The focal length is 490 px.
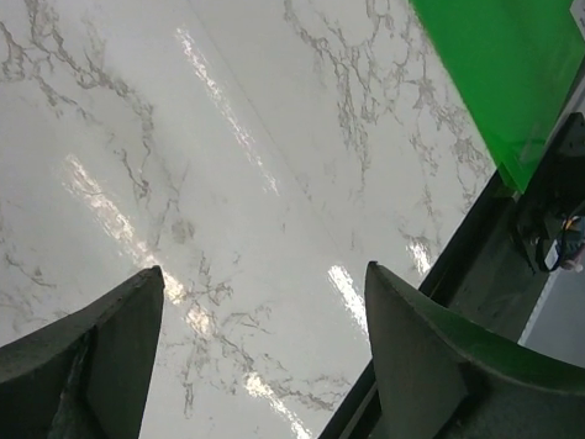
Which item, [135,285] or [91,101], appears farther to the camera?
[91,101]

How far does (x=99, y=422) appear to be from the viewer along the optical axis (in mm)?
91

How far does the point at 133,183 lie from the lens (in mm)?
230

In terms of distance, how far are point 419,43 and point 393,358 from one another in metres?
0.32

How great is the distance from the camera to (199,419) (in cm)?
25.6

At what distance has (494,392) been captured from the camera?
6.5cm

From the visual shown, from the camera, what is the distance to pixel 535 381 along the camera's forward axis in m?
0.07

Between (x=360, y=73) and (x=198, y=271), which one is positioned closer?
(x=198, y=271)

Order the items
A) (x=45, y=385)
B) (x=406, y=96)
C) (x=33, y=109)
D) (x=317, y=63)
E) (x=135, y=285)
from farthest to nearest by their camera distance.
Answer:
(x=406, y=96), (x=317, y=63), (x=33, y=109), (x=135, y=285), (x=45, y=385)

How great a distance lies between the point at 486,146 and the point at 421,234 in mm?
125

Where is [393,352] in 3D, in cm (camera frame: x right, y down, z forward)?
(2.4, 3.1, 11.6)

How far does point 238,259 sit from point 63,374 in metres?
0.20

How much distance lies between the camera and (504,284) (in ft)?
1.51

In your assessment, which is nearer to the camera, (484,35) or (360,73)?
(360,73)

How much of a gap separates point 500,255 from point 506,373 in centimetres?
41.9

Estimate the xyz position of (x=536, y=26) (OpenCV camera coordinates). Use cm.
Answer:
(24.2, -19.2, 48.9)

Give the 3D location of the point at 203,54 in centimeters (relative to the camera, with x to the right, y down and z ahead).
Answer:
(-4.8, -8.7, 25.3)

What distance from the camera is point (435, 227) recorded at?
15.51 inches

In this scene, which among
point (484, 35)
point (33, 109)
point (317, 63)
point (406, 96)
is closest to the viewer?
point (33, 109)

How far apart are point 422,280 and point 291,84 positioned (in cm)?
18.9

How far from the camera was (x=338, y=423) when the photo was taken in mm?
329

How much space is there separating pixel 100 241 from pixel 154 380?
0.08m

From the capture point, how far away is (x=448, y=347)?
0.09m
